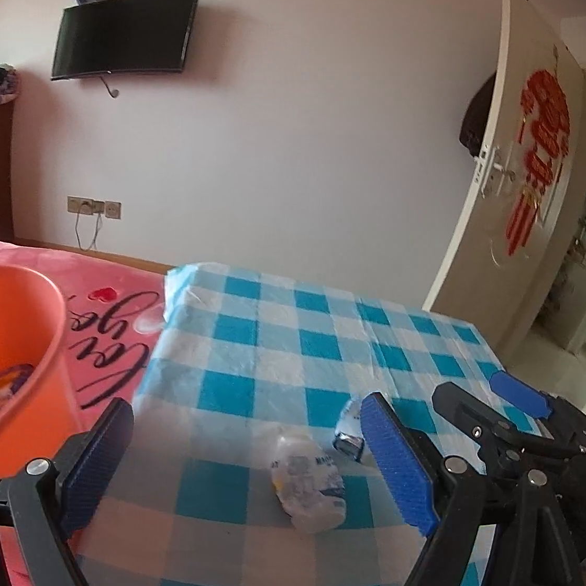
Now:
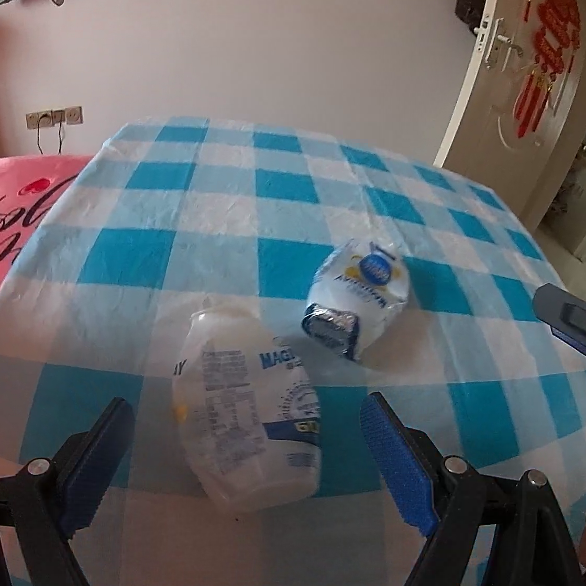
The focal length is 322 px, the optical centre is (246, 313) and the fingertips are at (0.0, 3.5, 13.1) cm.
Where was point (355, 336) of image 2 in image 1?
[361, 449]
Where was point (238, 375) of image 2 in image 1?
[305, 467]
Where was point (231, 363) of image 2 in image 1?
[301, 462]
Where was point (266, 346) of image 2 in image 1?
[318, 454]
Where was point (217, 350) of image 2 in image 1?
[294, 455]
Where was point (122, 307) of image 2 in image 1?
[230, 427]
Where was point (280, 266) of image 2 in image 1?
[319, 407]
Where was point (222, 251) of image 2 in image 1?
[285, 396]
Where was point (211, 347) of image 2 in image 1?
[291, 454]
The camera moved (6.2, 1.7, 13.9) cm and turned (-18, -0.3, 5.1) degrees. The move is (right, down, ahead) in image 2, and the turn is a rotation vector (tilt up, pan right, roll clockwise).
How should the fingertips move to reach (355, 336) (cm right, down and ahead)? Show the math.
Match in image 1: (361, 449)
Lens distortion: too large to triangulate
Estimated depth ≈ 15.3 cm
Right of the camera ≈ 5.4 cm
Down from the camera ≈ 1.1 cm
Offset = (right, down, depth) - fingertips = (5.4, 1.1, 15.3) - (0.0, 3.5, 13.1) = (5.4, -2.4, 2.2) cm
Between the fingers? no
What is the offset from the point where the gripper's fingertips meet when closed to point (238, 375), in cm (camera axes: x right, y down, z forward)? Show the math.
Match in image 1: (305, 467)
Lens distortion: too large to triangulate
Estimated depth ≈ 13.5 cm
Right of the camera = (x - centre x) * depth / focal length = (238 - 246) * 13.5 / 322 = -0.3 cm
Down from the camera = (y - centre y) * depth / focal length = (375 - 313) * 13.5 / 322 = 2.6 cm
Offset = (right, down, depth) - fingertips = (-0.3, 2.6, 13.5) - (0.0, 3.5, 13.1) = (-0.3, -0.9, 0.4) cm
Between the fingers? maybe
